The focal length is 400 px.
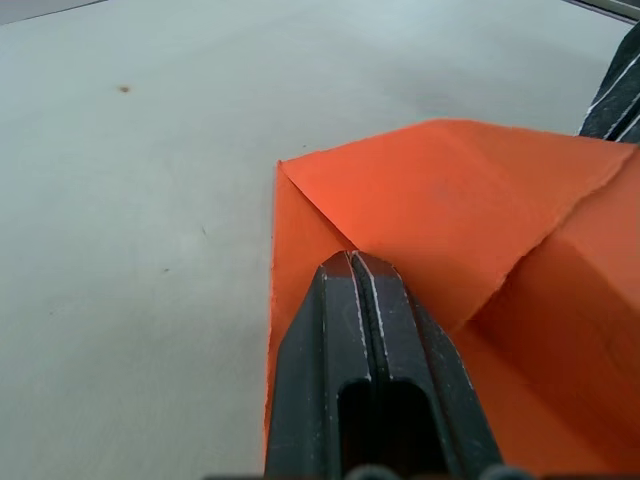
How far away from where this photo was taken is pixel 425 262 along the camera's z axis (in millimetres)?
95

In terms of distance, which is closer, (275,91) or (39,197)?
(39,197)

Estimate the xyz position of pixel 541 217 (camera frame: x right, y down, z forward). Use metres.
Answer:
(0.048, -0.005, 0.086)

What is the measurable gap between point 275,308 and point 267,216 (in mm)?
30

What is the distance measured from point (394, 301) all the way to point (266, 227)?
57 millimetres

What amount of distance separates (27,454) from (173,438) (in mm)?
27

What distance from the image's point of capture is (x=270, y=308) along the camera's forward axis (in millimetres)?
103

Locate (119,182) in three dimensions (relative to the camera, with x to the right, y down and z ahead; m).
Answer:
(-0.065, -0.018, 0.126)

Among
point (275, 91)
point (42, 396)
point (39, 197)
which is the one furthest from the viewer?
point (275, 91)

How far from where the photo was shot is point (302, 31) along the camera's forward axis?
8.52 inches

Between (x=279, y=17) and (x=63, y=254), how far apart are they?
180 millimetres

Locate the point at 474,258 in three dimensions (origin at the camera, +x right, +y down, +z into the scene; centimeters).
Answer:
(3.6, 0.5, 9.3)

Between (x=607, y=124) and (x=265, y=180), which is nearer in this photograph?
(x=607, y=124)

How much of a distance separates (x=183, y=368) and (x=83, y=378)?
22 millimetres

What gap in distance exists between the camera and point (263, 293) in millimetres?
105

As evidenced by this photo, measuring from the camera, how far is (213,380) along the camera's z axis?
0.091 meters

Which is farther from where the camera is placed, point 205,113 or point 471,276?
point 205,113

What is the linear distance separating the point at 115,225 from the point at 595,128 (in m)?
0.130

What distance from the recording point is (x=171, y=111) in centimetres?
15.3

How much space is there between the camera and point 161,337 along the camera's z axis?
96 mm

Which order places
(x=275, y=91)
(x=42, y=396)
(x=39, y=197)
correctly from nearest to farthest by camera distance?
(x=42, y=396)
(x=39, y=197)
(x=275, y=91)

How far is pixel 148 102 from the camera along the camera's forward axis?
15.5 centimetres

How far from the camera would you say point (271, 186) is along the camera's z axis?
128 mm
